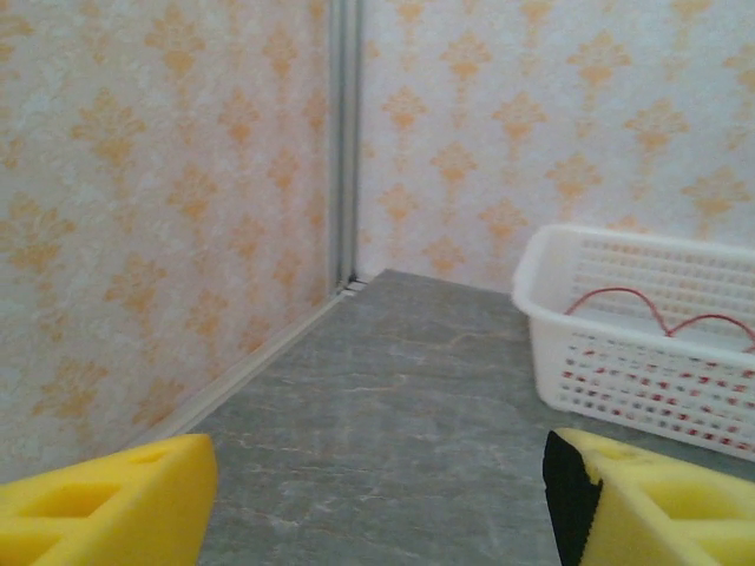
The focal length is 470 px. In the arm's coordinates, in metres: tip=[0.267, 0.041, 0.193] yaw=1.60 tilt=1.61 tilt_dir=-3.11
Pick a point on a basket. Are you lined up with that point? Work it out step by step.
Basket: pixel (606, 362)
Going straight down, the gripper lands: below the image
Gap right in the image ≈ 0.172 m
Gap up in the image ≈ 0.220 m
Image right, in the arm's axes = (cos(yaw), sin(yaw)) = (cos(1.60), sin(1.60)) = (-0.029, 1.000)
Image up, in the arm's axes = (-sin(yaw), cos(yaw)) = (-1.000, -0.029)
Move = gap right × image right + gap up × image up = 0.172 × (-0.029, 1.000) + 0.220 × (-1.000, -0.029) = (-0.225, 0.166) m
Goal = tip + move = (0.267, 0.041) + (-0.225, 0.166) = (0.042, 0.207) m
Length of the move = √((-0.225)² + 0.166²) = 0.280 m
Lined up (within 0.02 m)? 0.280 ≥ 0.02, so no
